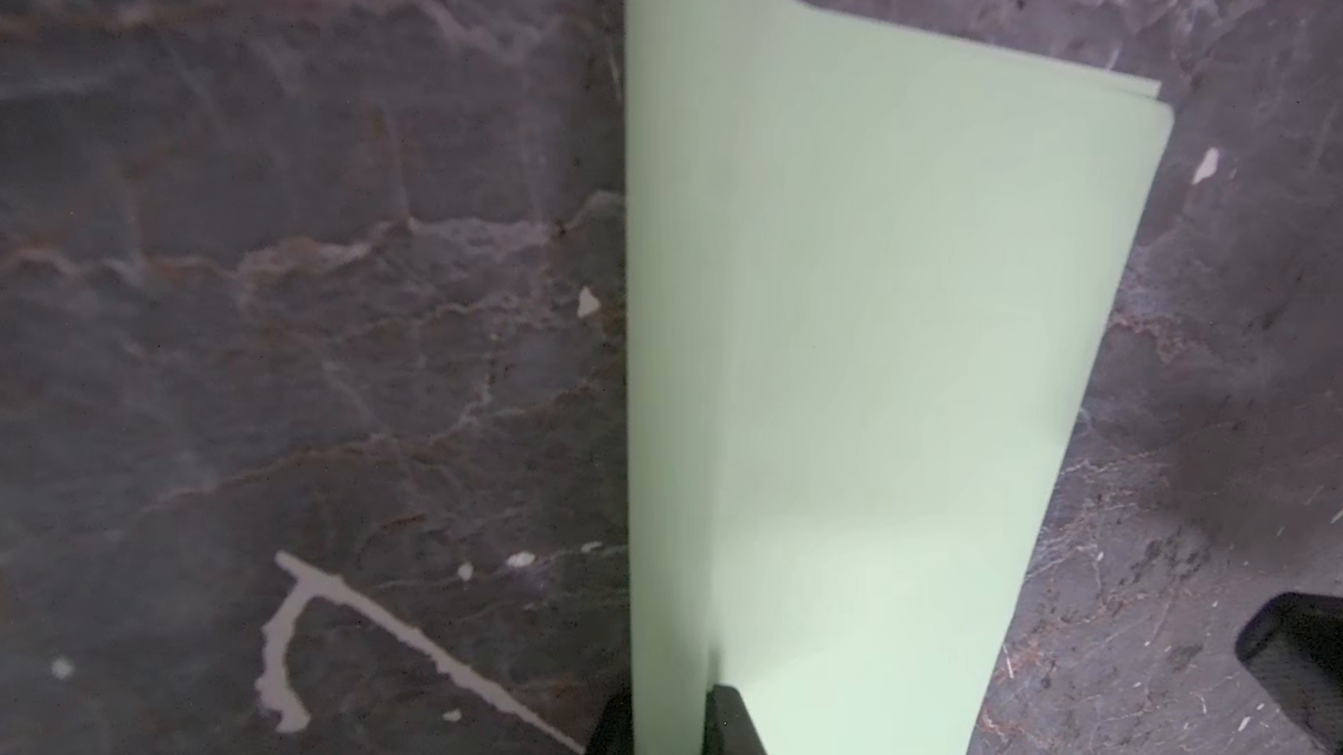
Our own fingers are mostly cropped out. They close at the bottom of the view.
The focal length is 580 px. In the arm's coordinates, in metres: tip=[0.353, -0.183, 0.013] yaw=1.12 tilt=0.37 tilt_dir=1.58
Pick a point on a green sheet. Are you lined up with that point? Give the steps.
Green sheet: pixel (887, 188)
Where the gripper would land: (664, 733)
Offset right in the picture ≈ 0.033 m
Offset up in the picture ≈ 0.078 m
Picture right, in the arm's axes = (cos(yaw), sin(yaw)) = (cos(1.12), sin(1.12)) = (0.436, 0.900)
Picture up, in the arm's axes = (-sin(yaw), cos(yaw)) = (-0.900, 0.436)
Move = offset right * picture right + offset up * picture up = 0.033 * (0.436, 0.900) + 0.078 * (-0.900, 0.436) = (-0.056, 0.064) m
New position = tip + move = (0.353, -0.183) + (-0.056, 0.064) = (0.297, -0.119) m
Distance to move = sqrt((-0.056)^2 + 0.064^2) = 0.085 m
Lined up (within 0.02 m)? 0.085 >= 0.02, so no
